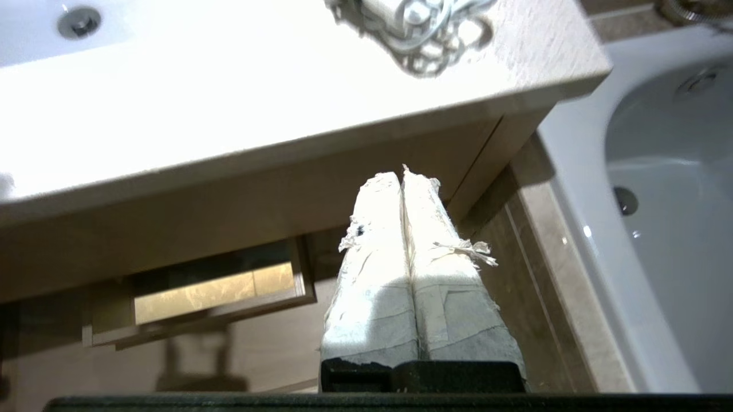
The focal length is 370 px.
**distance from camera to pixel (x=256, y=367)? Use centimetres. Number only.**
76.4

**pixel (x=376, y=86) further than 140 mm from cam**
yes

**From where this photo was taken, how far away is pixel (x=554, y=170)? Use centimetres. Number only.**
52.8

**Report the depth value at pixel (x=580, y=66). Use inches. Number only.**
12.0

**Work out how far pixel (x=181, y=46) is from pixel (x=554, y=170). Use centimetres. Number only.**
49.0

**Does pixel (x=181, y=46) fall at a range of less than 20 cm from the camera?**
no

